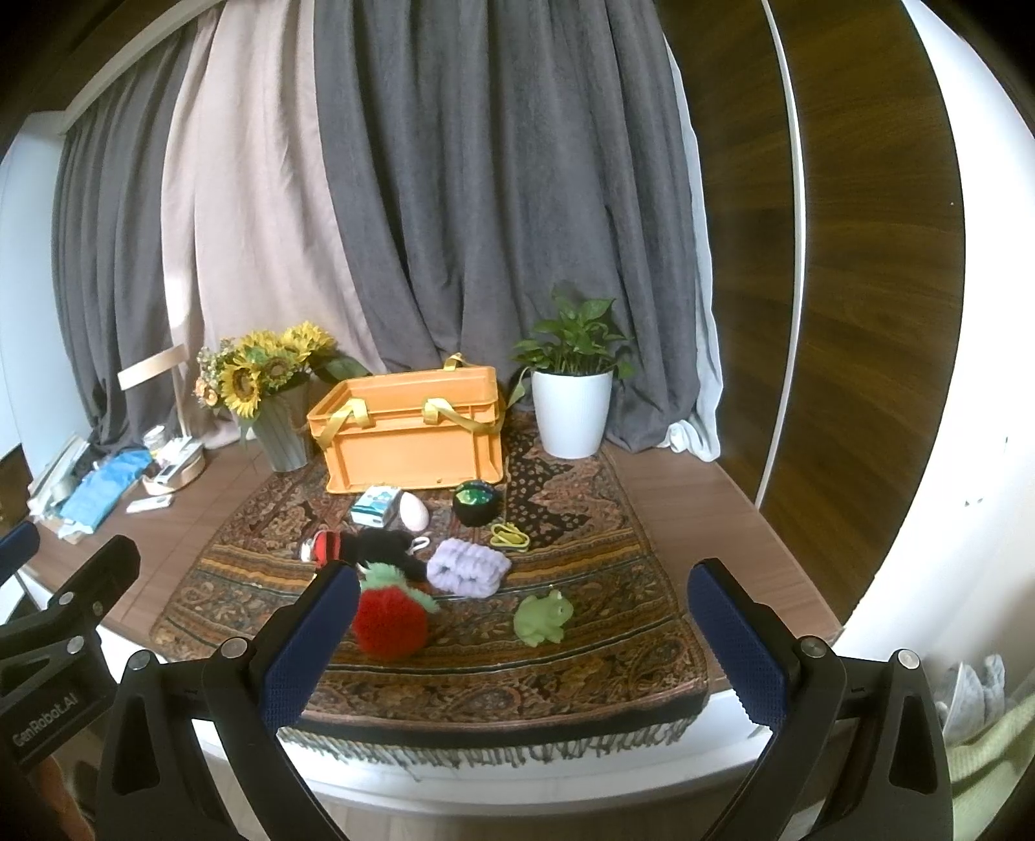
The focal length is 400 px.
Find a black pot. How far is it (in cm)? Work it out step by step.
Pixel: (476, 505)
Endpoints: (452, 503), (501, 503)
Size in pixels = 501 − 452 = 49 px
Physical size ≈ 6.6 cm
Distance from the camera = focal length × physical size / size in pixels = 400 × 6.6 / 49 = 53.9 cm
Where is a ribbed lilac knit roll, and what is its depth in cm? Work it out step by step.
Pixel: (468, 567)
Endpoints: (431, 556), (500, 582)
Size in pixels = √((500 − 431)² + (582 − 556)²) = 74 px
Physical size ≈ 8.0 cm
Distance from the camera = focal length × physical size / size in pixels = 400 × 8.0 / 74 = 43.2 cm
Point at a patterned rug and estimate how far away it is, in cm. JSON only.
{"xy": [583, 654], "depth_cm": 34.3}
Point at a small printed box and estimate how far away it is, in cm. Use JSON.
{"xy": [376, 505], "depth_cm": 53.3}
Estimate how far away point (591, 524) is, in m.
0.528
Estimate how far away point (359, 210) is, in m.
0.613
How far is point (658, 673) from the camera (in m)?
0.314
